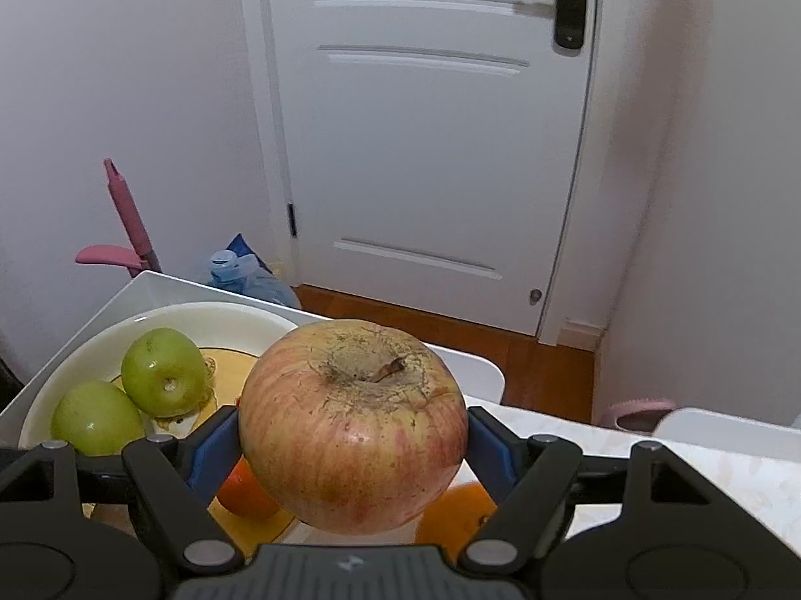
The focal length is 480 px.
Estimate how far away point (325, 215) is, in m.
1.377
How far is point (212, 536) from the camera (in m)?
0.061
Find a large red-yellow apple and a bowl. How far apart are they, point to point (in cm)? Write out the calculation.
Large red-yellow apple: pixel (352, 423), depth ≈ 11.0 cm
Bowl: pixel (240, 320), depth ≈ 31.7 cm
Gap in the image plane ≈ 7.5 cm
Depth gap = 31.7 - 11.0 = 20.7 cm
Total distance = √(gap in the image plane² + depth gap²) = √(7.5² + 20.7²) = 22.0 cm
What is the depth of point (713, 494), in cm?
6.1
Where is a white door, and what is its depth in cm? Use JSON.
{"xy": [426, 117], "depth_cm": 106.7}
